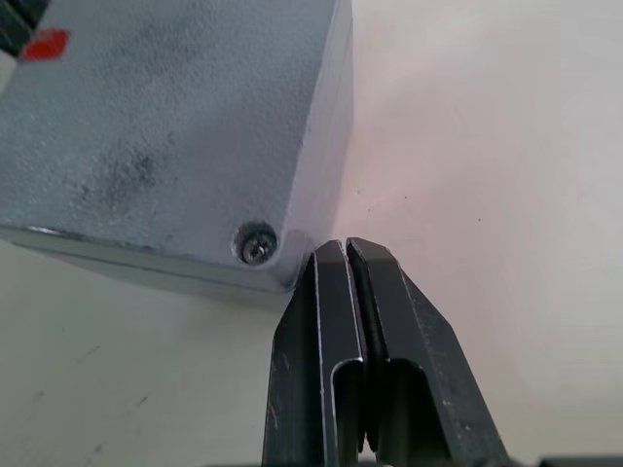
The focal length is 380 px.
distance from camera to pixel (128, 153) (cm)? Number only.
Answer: 8.3
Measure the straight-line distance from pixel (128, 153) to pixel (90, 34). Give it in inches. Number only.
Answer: 1.4
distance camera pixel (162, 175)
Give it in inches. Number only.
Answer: 3.0
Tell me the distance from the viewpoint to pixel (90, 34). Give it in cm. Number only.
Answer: 9.2
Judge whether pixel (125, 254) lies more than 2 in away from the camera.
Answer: yes
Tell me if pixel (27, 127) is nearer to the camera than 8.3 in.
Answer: yes
